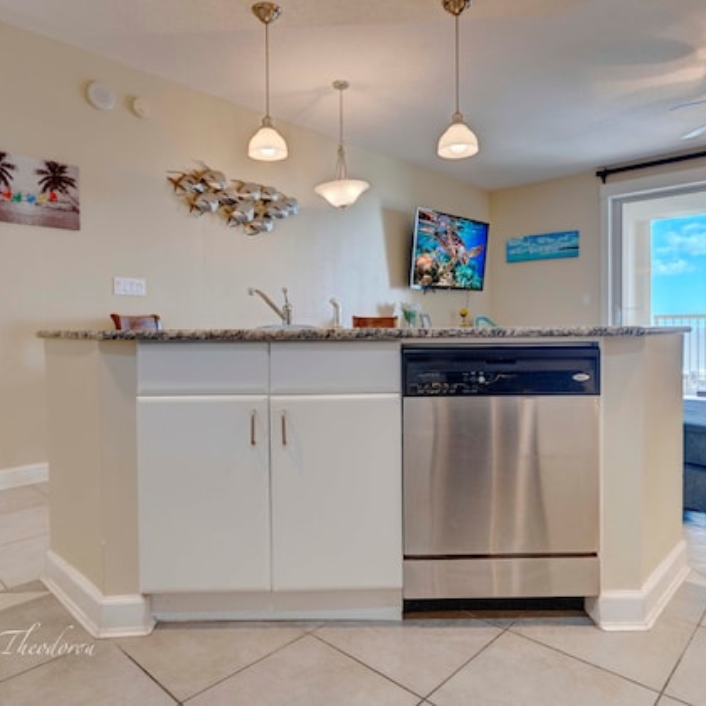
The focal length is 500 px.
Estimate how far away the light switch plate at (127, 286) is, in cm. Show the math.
Edges: (112, 286), (146, 287)
Real span: about 22.4 cm
Span in the image = sqrt((146 - 112)^2 + (287 - 286)^2) = 34 px
Depth = focal length * real span / span in the image = 500 * 22.4 / 34 = 329.4 cm
